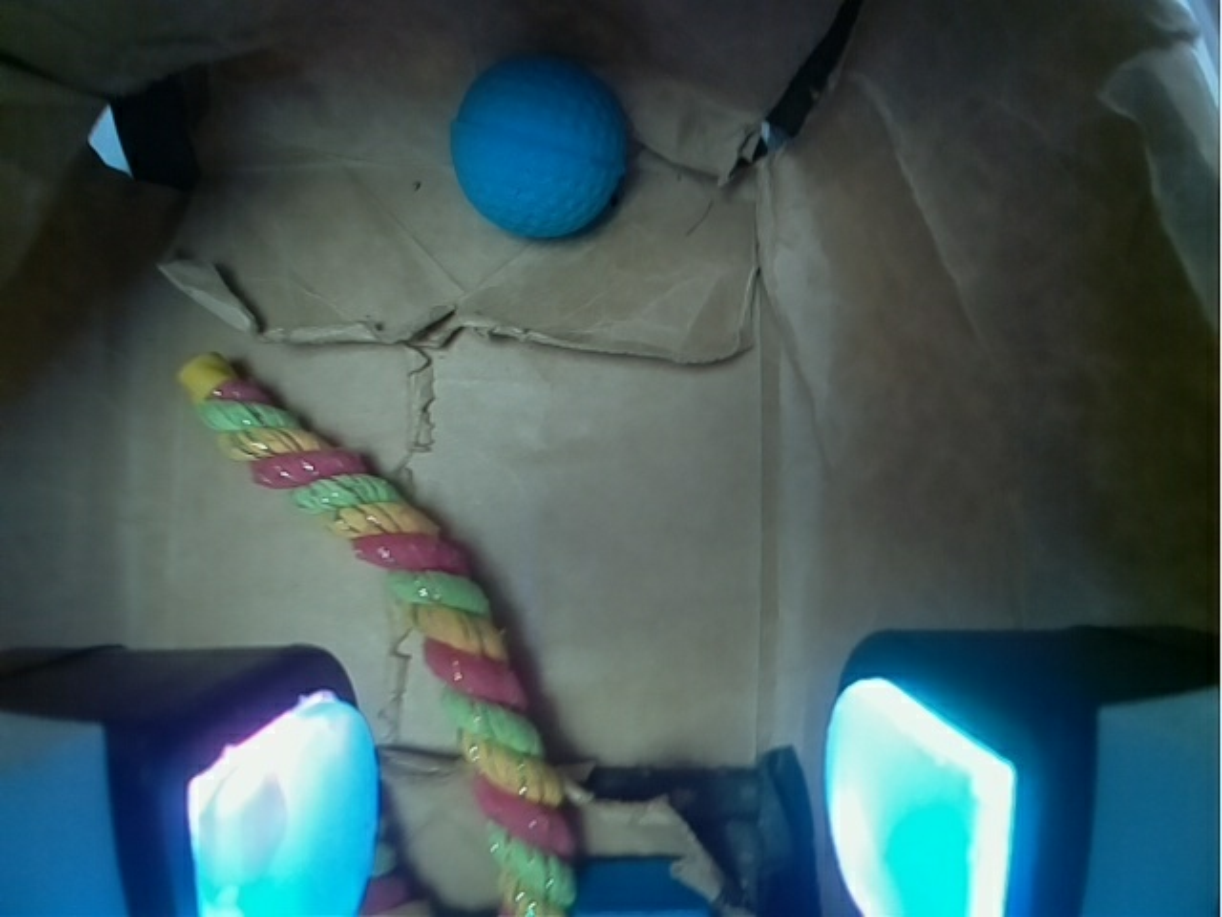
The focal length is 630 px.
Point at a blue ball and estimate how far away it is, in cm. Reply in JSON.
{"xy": [539, 148], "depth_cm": 13.6}
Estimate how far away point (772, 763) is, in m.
0.153
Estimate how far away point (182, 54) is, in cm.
11.8
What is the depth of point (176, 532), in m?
0.158
